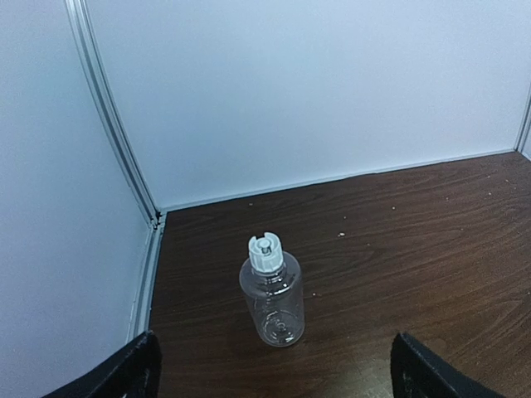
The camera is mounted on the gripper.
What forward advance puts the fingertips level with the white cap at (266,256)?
~153 millimeters
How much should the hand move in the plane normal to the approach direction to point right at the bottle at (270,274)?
Left 5 millimeters; down 82 millimeters
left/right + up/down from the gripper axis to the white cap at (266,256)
Left 8 millimeters; down 62 millimeters
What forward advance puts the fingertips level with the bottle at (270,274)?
~154 millimeters
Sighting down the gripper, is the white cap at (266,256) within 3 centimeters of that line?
No
